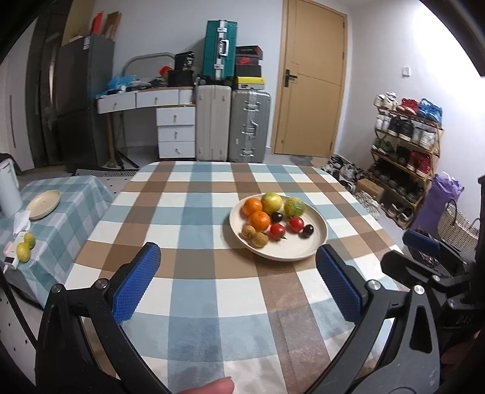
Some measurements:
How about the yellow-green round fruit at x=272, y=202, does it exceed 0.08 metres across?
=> No
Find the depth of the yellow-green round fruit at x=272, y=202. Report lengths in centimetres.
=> 38.0 centimetres
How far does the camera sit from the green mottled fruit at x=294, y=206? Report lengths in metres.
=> 0.374 metres
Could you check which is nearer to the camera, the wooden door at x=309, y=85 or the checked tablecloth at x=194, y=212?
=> The checked tablecloth
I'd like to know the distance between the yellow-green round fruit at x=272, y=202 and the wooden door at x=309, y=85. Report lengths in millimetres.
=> 2608 millimetres
